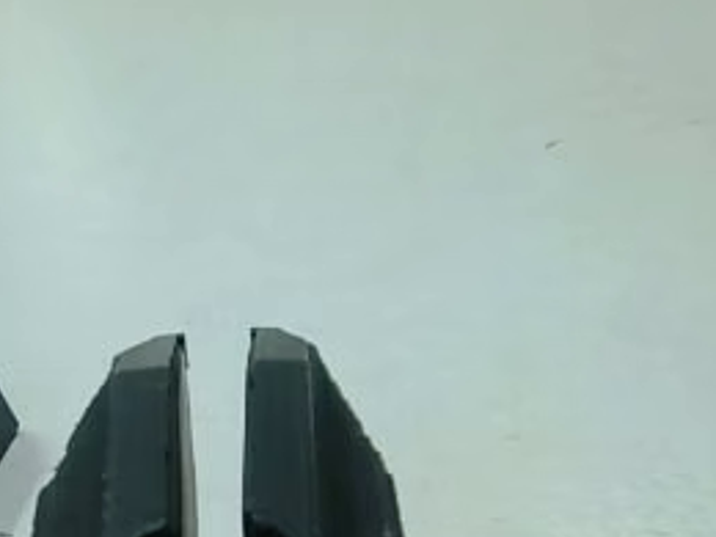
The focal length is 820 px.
Q1. Please report the distance between the lens and the surface at (698, 510).
A1. ~5.8 inches

Q2. Depth estimate for the surface at (585, 381), please.
A2. ~7.0 inches

Q3. need distance the surface at (34, 353) to the surface at (585, 381)
A3. ~5.5 inches

Q4. Please compute the straight-line distance between the surface at (623, 406) and the surface at (472, 174).
A4. ~4.0 inches

